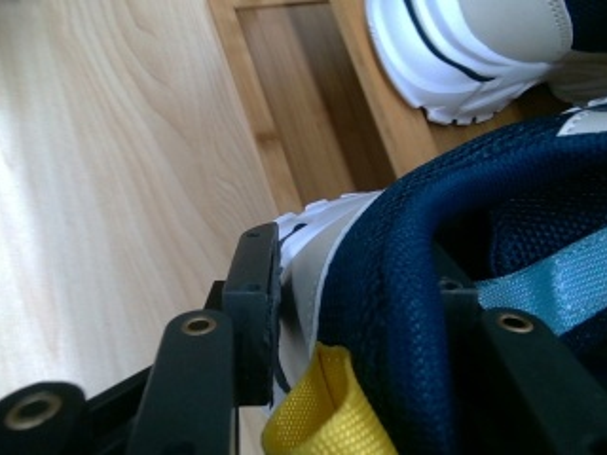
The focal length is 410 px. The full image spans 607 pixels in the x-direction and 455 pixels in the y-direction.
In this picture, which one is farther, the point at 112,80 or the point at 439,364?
the point at 112,80

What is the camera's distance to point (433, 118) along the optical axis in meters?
0.194

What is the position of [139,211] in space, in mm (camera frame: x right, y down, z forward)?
(-133, -13, 331)

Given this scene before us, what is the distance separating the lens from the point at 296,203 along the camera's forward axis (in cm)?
36.9

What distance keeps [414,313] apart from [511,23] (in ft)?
0.489

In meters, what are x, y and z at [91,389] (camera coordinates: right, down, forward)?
(-0.153, 0.117, 0.294)

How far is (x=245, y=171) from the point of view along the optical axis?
0.365 m

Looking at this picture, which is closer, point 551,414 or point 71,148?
point 551,414

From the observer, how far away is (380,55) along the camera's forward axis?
185 millimetres

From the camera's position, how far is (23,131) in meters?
0.317

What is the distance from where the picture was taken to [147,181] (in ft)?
1.109

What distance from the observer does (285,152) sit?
0.378 m

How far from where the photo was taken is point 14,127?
316mm

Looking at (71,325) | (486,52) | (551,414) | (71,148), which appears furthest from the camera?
(71,148)

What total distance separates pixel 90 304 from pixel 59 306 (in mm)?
20

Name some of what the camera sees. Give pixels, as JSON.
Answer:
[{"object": "padded collar", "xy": [391, 313]}]

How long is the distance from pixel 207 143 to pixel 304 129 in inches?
3.60

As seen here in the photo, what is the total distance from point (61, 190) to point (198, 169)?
10.6 cm
